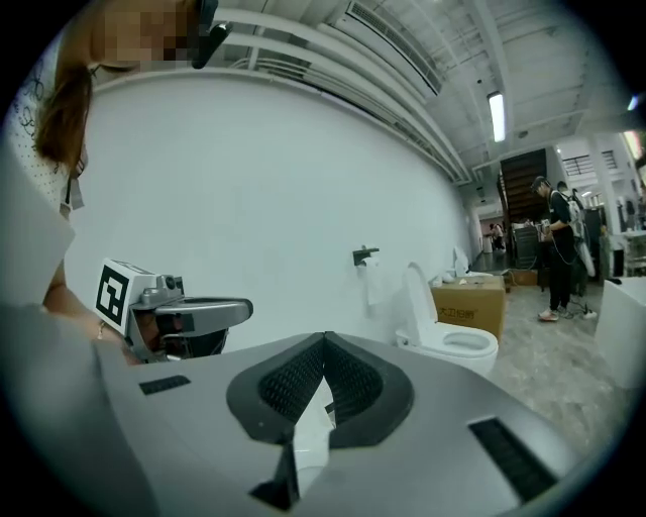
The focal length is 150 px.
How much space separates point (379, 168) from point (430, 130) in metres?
1.167

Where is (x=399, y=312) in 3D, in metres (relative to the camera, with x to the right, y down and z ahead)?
(0.668, 0.487, 1.230)

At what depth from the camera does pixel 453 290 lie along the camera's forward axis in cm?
112.9

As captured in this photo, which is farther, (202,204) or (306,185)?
(306,185)

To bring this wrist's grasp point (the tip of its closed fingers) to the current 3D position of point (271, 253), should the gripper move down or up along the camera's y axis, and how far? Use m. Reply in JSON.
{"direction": "up", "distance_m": 0.072}

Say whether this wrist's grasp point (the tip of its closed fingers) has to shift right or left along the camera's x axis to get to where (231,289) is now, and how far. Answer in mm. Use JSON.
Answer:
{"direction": "left", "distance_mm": 414}

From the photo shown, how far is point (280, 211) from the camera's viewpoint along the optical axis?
780mm

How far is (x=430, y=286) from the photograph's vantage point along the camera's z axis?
4.474 feet

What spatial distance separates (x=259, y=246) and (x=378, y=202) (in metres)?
1.001

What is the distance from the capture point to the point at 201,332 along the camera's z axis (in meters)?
0.123

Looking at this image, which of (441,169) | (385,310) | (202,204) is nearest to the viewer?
(202,204)

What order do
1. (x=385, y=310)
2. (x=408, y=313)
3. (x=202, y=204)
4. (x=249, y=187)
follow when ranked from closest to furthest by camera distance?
(x=202, y=204) → (x=249, y=187) → (x=408, y=313) → (x=385, y=310)

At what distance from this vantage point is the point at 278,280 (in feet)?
2.445

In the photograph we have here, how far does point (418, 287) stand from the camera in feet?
3.425

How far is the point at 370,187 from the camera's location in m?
1.178

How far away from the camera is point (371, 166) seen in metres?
1.225

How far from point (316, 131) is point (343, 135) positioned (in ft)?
0.920

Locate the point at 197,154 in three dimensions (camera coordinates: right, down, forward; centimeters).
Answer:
(-65.4, -53.1, 56.2)

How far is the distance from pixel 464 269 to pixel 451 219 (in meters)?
1.011

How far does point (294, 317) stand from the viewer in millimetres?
767

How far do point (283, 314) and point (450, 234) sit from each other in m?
2.965

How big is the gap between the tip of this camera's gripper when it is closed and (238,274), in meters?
0.670

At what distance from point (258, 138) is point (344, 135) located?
751 millimetres

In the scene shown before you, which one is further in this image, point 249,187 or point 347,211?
point 347,211

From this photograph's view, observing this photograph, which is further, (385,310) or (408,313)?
(385,310)

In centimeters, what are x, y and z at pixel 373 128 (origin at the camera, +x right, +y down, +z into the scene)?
(55.8, -143.7, 135.5)

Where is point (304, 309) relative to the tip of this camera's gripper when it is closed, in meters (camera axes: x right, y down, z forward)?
(-0.099, 0.229, 0.693)
